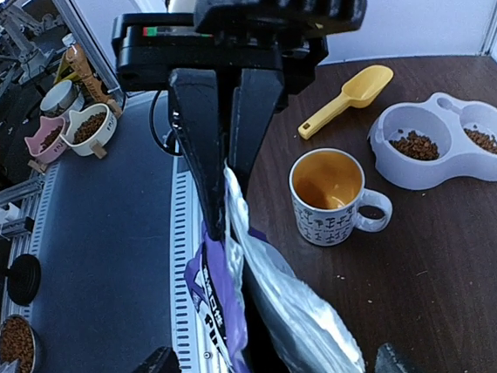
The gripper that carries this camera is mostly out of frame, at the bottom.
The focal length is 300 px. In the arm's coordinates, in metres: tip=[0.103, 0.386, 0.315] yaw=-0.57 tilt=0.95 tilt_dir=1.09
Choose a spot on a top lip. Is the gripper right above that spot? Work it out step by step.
Top lip: at (313, 209)
Spot straight below the gripper: (303, 361)
Offset right in the image ≈ 0.023 m
Offset up in the image ≈ 0.159 m
Image right, in the arm's axes = (cos(yaw), sin(yaw)) = (cos(-0.57), sin(-0.57)) = (0.842, -0.540)
Image up, in the arm's axes = (-sin(yaw), cos(yaw)) = (0.540, 0.842)
Move = offset right · image right + offset up · image up = 0.023 · (0.842, -0.540) + 0.159 · (0.540, 0.842) = (0.105, 0.121) m
New position = tip + move = (0.103, 0.386) + (0.105, 0.121) = (0.208, 0.507) m
Length of the move = √(0.105² + 0.121²) = 0.160 m
Lined up (within 0.02 m)? 0.160 ≥ 0.02, so no
